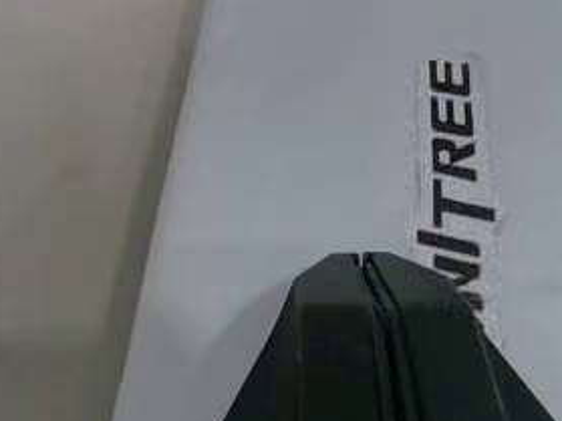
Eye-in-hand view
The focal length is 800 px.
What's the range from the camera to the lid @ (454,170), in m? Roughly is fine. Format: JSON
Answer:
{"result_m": 0.11}
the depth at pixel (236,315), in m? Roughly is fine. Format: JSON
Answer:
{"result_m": 0.10}
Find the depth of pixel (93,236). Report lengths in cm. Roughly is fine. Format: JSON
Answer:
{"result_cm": 13}
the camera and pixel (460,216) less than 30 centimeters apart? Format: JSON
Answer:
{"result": true}
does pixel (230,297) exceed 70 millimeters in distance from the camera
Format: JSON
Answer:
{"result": true}
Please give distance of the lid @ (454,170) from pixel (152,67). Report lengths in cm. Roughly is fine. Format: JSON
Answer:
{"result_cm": 7}
